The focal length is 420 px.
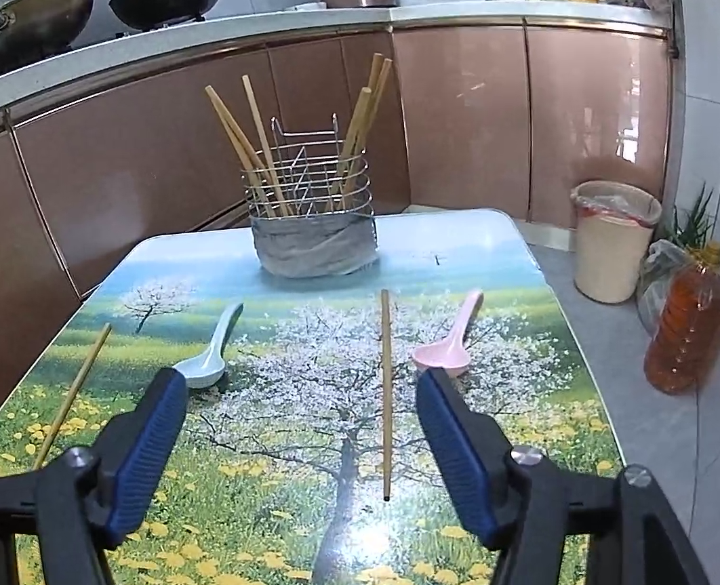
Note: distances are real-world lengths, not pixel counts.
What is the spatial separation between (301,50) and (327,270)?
66.7cm

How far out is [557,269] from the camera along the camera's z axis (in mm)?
1211

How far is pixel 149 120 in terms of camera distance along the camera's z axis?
58.8 centimetres

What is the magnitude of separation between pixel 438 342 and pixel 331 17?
92.5 cm

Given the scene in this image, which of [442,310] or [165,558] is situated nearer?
[165,558]

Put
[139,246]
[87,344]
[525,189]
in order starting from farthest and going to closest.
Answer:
1. [525,189]
2. [139,246]
3. [87,344]

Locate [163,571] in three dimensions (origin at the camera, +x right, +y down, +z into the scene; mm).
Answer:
(-121, 190, 208)

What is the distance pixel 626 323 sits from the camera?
97.3 cm

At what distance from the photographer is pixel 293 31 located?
811 millimetres

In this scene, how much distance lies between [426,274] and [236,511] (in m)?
0.321

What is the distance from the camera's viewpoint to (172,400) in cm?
9.7

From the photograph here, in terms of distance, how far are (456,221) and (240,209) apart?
18.31 inches

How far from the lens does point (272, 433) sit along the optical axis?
309 mm

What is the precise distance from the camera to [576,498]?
0.231ft

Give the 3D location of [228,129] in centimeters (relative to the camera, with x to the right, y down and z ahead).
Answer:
(-15.0, -18.9, 43.8)

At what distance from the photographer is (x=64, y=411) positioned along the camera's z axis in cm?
32.5

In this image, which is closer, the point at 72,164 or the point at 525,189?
the point at 72,164

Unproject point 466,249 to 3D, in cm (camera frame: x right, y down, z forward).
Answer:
(13.3, -5.1, 50.2)

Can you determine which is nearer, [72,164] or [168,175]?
[72,164]

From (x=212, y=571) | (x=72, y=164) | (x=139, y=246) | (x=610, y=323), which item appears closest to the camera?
(x=212, y=571)

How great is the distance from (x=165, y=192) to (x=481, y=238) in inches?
20.78

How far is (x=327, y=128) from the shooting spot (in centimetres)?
100.2

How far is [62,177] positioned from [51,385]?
326 millimetres
